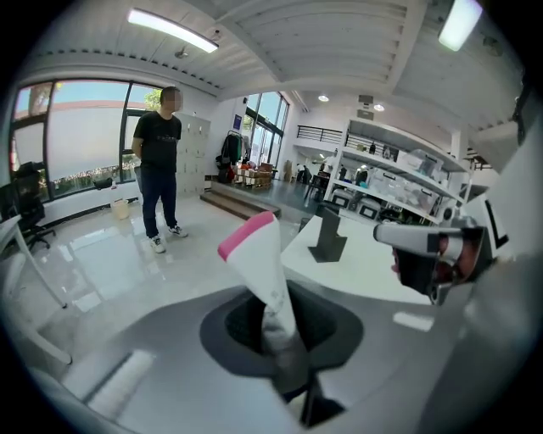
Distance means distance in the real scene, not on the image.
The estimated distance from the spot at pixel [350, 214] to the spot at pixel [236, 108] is 426.1 centimeters.
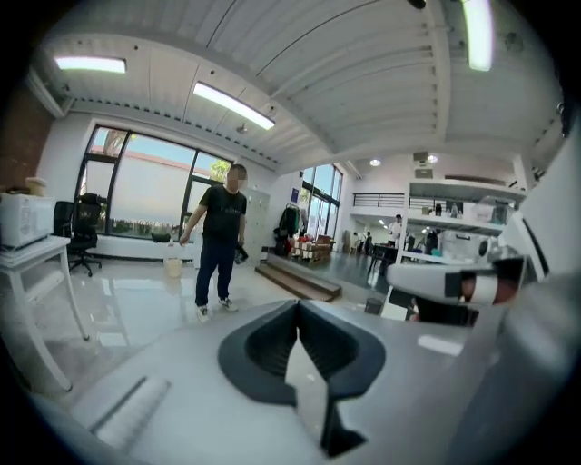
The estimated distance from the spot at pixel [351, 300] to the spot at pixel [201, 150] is 439.5 centimeters.
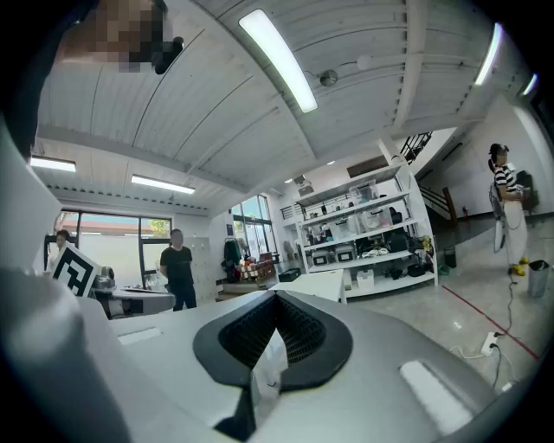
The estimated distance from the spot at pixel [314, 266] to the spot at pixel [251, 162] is 230.7 centimeters.
